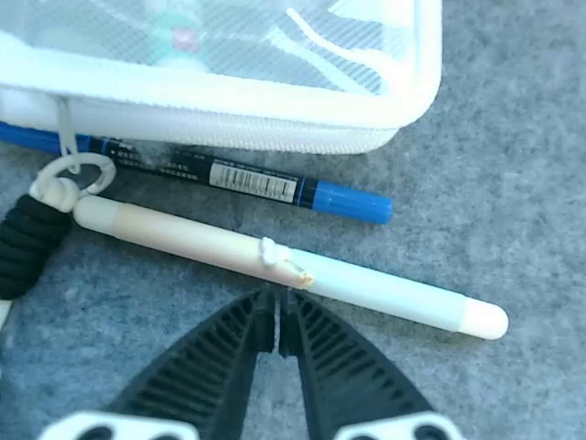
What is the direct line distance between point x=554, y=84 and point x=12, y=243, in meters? I get 0.19m.
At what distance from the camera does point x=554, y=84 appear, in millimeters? 149mm from the camera.
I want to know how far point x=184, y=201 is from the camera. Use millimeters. Somewhere near 142mm.
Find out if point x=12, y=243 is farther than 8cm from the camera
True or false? True.
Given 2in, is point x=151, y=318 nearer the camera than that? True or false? False.
